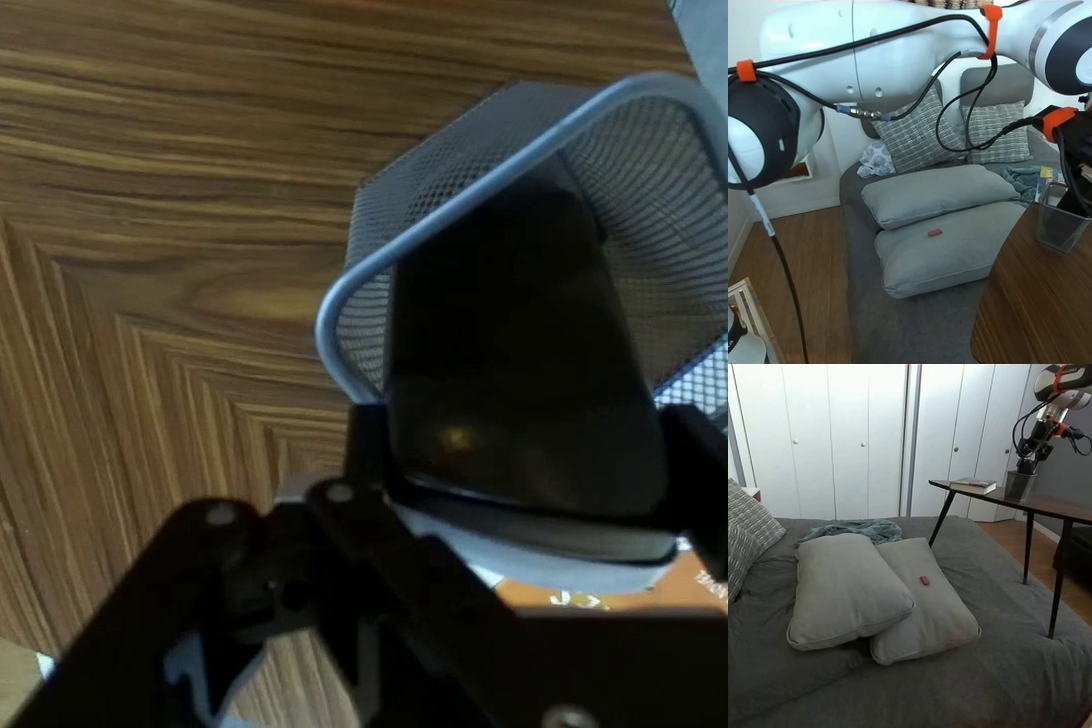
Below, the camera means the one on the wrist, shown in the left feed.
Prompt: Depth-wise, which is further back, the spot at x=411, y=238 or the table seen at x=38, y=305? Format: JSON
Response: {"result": "table seen at x=38, y=305"}

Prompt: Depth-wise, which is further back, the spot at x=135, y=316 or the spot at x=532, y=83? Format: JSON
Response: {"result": "spot at x=135, y=316"}

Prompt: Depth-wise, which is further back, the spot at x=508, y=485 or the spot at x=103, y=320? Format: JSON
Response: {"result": "spot at x=103, y=320"}

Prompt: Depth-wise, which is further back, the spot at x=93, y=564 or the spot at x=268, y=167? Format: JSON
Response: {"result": "spot at x=93, y=564"}

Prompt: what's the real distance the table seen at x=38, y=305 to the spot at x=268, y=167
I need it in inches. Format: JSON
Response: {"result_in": 3.9}

